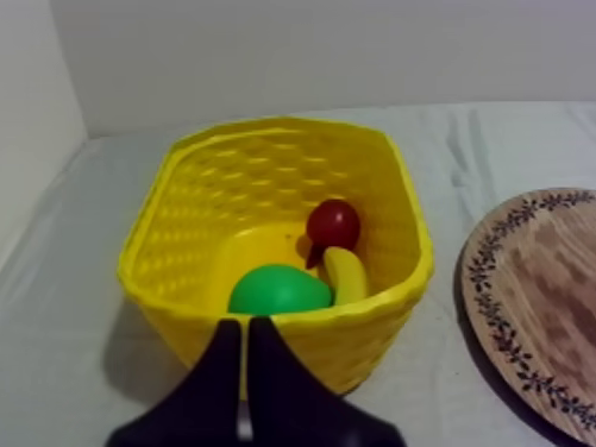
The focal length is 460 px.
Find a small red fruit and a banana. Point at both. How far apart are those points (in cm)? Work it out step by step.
Small red fruit: at (332, 222), depth ≈ 39.0 cm
Banana: at (349, 276), depth ≈ 33.7 cm
Offset in the image plane ≈ 4.1 cm
Depth offset = 39.0 - 33.7 = 5.3 cm
Straight-line distance = √(offset in the image plane² + depth offset²) = √(4.1² + 5.3²) = 6.7 cm
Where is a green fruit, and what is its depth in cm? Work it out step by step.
Pixel: (276, 291)
Edge pixels: (231, 294), (325, 283)
Span in the image = √((325 - 231)² + (294 - 283)²) = 95 px
Real span ≈ 6.8 cm
Distance from the camera = focal length · real span / span in the image = 460 · 6.8 / 95 = 32.9 cm
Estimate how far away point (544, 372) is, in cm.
25.7
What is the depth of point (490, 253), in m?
0.358
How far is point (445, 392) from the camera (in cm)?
27.8
